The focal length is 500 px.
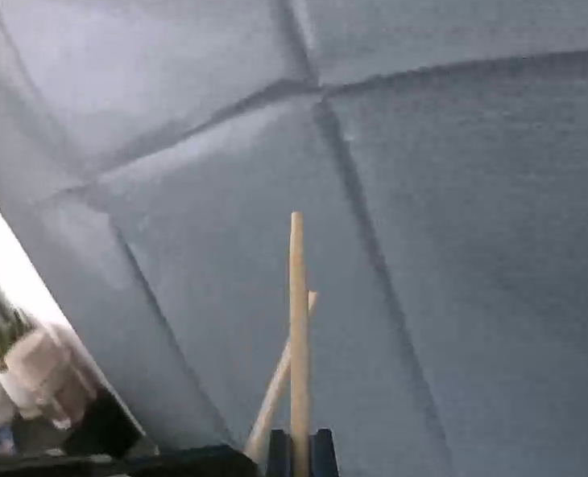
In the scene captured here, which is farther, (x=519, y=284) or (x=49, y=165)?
(x=49, y=165)

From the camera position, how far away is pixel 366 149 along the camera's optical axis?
0.20 m

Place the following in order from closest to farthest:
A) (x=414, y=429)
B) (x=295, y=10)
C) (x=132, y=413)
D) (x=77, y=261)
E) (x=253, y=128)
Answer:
(x=295, y=10)
(x=253, y=128)
(x=414, y=429)
(x=77, y=261)
(x=132, y=413)

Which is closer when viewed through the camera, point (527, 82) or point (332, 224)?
point (527, 82)

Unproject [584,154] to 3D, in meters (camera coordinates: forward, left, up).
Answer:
(0.153, -0.102, 0.034)

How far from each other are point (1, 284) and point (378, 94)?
0.55 metres

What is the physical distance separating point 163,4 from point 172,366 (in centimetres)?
29.6

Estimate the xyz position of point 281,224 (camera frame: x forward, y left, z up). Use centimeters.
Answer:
(24.7, 0.6, 0.7)

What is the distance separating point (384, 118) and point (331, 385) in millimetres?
178

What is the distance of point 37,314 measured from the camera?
52.7 centimetres

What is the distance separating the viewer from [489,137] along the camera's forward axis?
170 mm

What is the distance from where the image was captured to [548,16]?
13.6 cm

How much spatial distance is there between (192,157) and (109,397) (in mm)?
394

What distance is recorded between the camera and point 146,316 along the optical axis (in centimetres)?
38.1

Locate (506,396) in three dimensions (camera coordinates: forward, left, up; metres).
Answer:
(0.227, -0.109, -0.077)

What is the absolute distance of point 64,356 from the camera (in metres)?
0.51

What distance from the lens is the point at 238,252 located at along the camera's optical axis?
10.92 inches

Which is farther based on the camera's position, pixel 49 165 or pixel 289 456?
pixel 49 165

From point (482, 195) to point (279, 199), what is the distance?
98mm

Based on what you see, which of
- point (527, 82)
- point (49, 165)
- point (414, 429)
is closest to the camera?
point (527, 82)

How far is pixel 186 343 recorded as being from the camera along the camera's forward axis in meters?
0.37

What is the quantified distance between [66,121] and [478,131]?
0.25 meters

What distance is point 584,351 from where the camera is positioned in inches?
7.46
